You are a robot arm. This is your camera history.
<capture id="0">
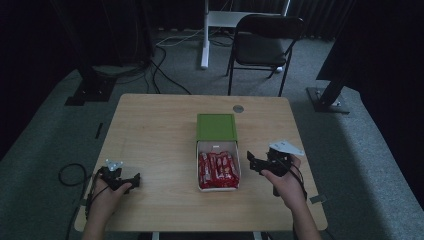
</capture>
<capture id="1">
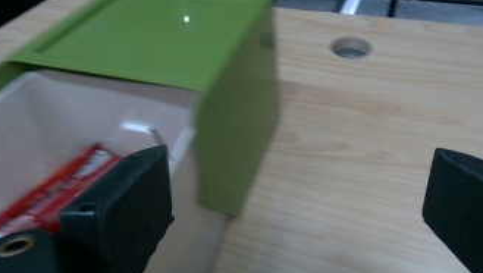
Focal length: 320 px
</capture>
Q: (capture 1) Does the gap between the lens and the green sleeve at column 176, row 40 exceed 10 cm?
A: yes
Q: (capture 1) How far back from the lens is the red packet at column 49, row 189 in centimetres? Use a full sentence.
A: The distance between the lens and the red packet at column 49, row 189 is 22.6 cm.
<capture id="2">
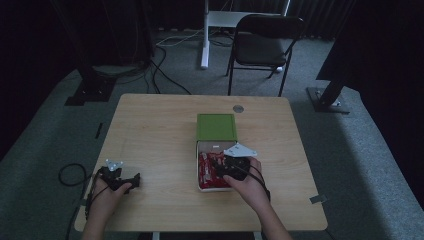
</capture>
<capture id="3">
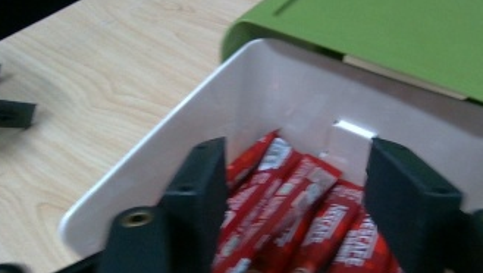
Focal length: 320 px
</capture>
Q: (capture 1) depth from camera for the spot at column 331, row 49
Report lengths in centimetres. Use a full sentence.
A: The spot at column 331, row 49 lies at roughly 40.0 cm from the camera.
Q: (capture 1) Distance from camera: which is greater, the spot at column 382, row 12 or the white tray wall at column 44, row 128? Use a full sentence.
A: Comparing how far the spot at column 382, row 12 and the white tray wall at column 44, row 128 are from the camera, the farther is the spot at column 382, row 12.
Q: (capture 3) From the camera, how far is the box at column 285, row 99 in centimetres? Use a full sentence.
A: The depth of the box at column 285, row 99 is 19.0 cm.
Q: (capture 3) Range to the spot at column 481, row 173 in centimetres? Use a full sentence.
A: From the look of it, the spot at column 481, row 173 is 13.1 cm from the camera.
